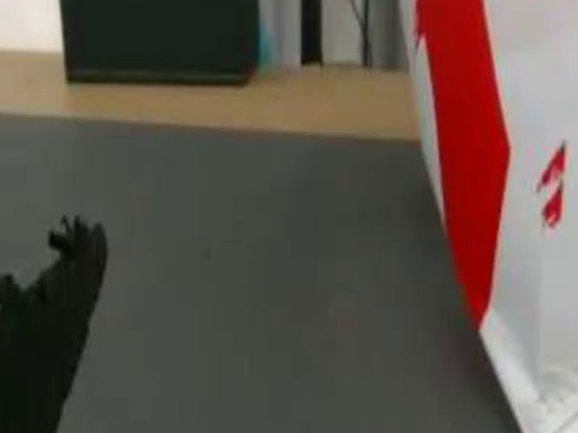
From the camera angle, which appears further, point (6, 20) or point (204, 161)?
point (6, 20)

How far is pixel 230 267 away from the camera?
0.38m

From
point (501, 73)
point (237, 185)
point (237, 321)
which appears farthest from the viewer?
point (237, 185)

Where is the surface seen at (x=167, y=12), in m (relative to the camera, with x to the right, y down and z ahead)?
(-0.128, -0.162, 0.761)

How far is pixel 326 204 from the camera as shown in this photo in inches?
17.95

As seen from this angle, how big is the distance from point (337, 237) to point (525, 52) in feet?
0.64

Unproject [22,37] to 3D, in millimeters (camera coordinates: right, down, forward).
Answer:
(-357, -180, 974)

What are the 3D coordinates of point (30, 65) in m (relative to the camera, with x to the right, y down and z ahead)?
(-0.317, -0.140, 0.892)

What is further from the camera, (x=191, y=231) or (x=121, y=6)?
(x=121, y=6)

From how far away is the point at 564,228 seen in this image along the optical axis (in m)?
0.23

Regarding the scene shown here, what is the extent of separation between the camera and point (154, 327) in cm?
33.0

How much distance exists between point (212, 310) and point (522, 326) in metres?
0.15

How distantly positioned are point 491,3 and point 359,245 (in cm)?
18.0

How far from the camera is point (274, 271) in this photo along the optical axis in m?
0.38

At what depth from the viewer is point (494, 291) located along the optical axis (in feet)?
0.81

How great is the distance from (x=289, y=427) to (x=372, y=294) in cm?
10.1

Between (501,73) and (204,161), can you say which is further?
(204,161)

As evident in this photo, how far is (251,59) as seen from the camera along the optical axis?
2.571 feet

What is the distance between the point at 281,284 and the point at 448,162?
128 millimetres

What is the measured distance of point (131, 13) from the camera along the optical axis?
0.77 meters

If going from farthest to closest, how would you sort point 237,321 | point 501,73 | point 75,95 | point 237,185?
1. point 75,95
2. point 237,185
3. point 237,321
4. point 501,73

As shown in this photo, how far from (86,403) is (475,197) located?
0.533 feet

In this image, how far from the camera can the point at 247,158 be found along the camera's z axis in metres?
0.54
